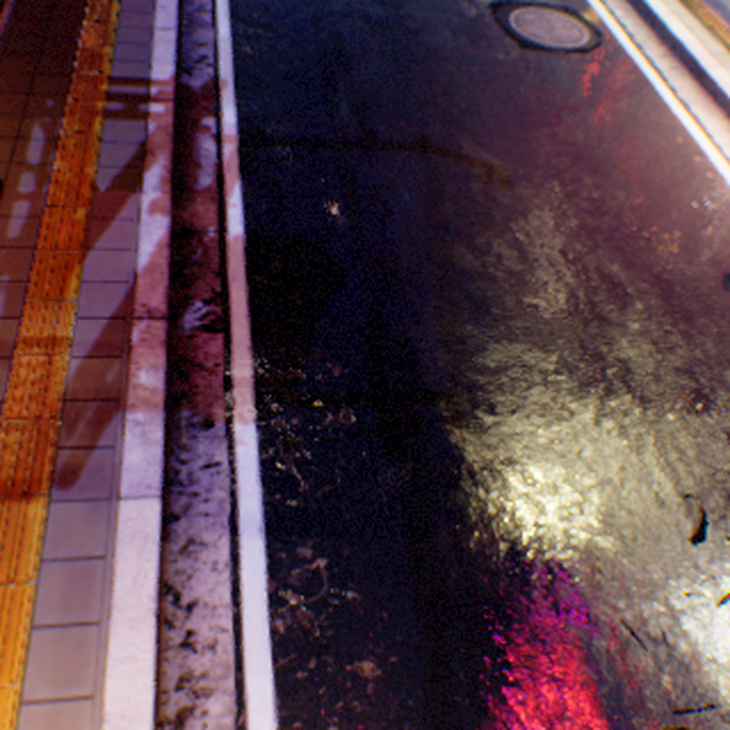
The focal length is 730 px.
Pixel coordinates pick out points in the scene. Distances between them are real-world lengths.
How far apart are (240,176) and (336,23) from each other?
3346mm

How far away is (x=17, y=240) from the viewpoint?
5.19m

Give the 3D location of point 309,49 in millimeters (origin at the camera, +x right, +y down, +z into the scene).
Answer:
(-649, -3592, 8117)

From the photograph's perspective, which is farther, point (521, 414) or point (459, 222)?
point (459, 222)

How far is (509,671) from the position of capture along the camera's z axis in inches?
160

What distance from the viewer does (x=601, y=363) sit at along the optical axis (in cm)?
568

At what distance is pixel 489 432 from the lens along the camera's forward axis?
5.08m

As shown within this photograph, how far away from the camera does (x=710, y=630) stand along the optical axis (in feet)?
14.5

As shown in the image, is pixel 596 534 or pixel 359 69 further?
pixel 359 69

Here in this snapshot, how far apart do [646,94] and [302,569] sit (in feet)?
23.7

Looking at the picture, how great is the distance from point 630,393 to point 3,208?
4.92 meters

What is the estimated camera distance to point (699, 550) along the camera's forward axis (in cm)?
477

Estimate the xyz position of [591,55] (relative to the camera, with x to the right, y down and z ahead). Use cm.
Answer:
(281, -387, 911)

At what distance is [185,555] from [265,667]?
76 cm

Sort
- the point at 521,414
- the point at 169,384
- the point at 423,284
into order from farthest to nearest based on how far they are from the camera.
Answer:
the point at 423,284 → the point at 521,414 → the point at 169,384

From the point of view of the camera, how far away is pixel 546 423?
5.22m

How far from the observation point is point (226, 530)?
428 centimetres

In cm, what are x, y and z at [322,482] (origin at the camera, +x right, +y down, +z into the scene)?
(-28, 73, 461)

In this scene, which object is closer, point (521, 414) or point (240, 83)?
point (521, 414)

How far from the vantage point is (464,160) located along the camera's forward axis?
717cm

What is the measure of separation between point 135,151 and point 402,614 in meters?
4.33

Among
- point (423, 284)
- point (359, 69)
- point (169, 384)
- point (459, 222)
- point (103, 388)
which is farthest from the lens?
point (359, 69)

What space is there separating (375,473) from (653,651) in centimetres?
187
